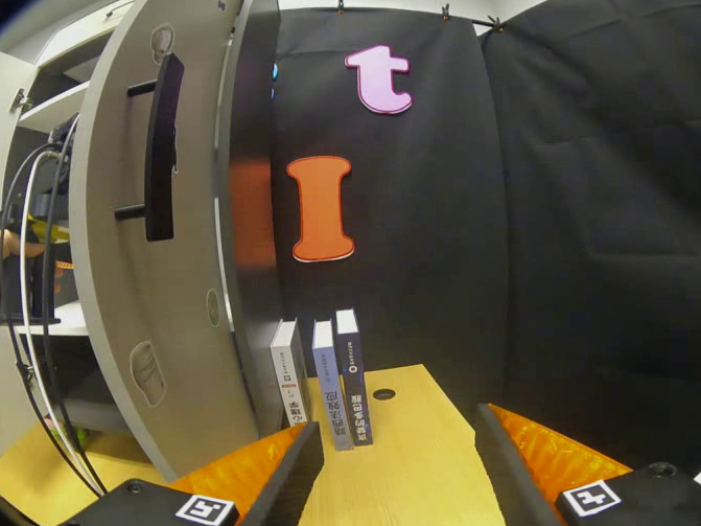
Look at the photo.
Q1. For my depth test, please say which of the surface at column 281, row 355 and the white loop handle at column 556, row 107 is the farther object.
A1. Not in this picture.

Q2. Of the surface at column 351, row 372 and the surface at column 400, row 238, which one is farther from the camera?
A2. The surface at column 400, row 238.

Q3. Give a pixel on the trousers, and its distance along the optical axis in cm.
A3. Trousers not found.

